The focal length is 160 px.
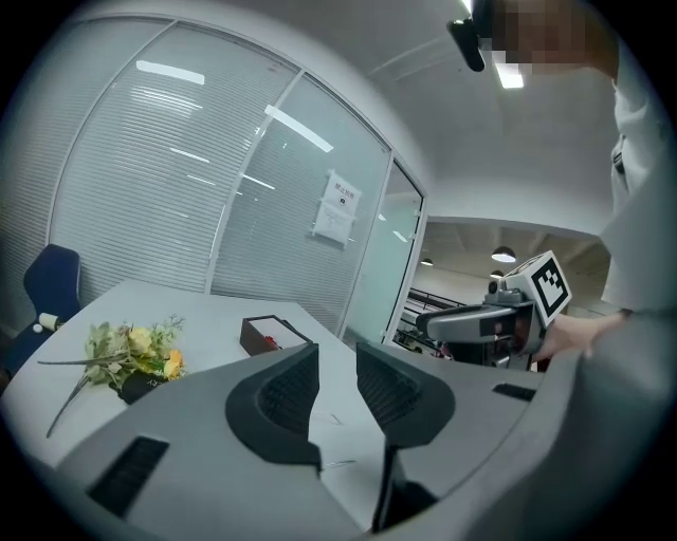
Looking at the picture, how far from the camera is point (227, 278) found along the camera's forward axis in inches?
31.27

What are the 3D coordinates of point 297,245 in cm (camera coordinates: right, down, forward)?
(-25.9, -14.7, 103.6)

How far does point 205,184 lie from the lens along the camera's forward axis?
24.59 inches

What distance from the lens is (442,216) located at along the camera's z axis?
6.789 ft

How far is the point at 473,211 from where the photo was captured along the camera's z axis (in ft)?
5.71

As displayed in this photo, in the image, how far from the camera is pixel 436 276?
4514mm

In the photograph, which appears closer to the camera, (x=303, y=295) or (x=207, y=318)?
(x=207, y=318)

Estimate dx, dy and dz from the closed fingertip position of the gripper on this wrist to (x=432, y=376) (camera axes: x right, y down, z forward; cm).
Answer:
(3.1, -0.9, -5.8)

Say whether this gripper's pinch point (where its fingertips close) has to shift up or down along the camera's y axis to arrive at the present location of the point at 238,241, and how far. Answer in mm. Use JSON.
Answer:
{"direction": "up", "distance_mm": 200}

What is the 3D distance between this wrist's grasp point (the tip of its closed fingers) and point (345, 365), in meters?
0.51

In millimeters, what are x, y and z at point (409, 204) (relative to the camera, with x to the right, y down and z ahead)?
(1008, -876, 2010)

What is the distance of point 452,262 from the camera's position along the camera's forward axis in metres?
4.16

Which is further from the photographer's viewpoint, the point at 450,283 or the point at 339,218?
the point at 450,283

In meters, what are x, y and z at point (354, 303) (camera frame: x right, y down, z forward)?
(0.174, 0.349, 1.513)

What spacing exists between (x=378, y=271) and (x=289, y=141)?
145.8 centimetres

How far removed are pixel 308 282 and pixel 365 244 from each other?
647 mm

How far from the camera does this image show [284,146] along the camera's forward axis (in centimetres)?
82.9

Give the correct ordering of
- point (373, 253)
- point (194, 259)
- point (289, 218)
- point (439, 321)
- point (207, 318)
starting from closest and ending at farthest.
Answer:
1. point (439, 321)
2. point (207, 318)
3. point (194, 259)
4. point (289, 218)
5. point (373, 253)

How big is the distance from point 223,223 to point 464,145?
3492 millimetres

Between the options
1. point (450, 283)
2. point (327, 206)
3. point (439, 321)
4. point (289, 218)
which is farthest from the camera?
point (450, 283)

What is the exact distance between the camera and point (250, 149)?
71.1 centimetres

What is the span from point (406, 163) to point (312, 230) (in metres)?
1.55

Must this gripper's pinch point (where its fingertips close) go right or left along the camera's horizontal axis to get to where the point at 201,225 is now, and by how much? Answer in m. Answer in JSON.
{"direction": "left", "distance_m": 0.696}

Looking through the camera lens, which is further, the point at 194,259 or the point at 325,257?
the point at 325,257

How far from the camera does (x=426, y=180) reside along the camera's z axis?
2.06 meters

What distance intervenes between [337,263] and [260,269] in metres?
0.60

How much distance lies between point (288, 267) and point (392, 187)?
59.85 inches
